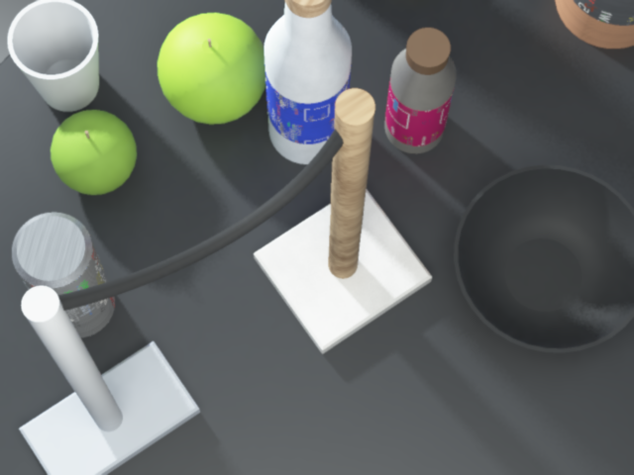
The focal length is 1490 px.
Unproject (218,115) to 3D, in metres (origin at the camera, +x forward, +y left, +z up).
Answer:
(1.109, 0.073, 0.091)

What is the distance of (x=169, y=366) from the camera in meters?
1.079

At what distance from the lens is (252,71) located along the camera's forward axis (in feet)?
3.611

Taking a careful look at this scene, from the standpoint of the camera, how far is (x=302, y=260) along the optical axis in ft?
3.622

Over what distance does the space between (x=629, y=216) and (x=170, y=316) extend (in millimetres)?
344

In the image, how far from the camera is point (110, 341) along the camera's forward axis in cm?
109.9

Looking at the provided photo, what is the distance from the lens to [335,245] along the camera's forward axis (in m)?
1.035

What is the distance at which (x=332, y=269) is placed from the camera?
3.575ft

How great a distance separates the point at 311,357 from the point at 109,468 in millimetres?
166

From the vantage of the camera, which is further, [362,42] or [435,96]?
[362,42]

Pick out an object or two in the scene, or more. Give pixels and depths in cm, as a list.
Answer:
- can (62,265): 97.7 cm
- bottle (305,77): 100.5 cm

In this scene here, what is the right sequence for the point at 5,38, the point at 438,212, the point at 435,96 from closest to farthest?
the point at 435,96
the point at 438,212
the point at 5,38

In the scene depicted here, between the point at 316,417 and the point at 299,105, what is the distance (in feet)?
0.743

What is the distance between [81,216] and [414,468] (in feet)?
1.028

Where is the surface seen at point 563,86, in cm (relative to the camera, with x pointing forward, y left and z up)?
(116.8, -19.3, 11.8)

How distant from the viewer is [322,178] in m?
1.141

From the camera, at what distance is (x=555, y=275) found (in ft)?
3.653

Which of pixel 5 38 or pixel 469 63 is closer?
pixel 469 63
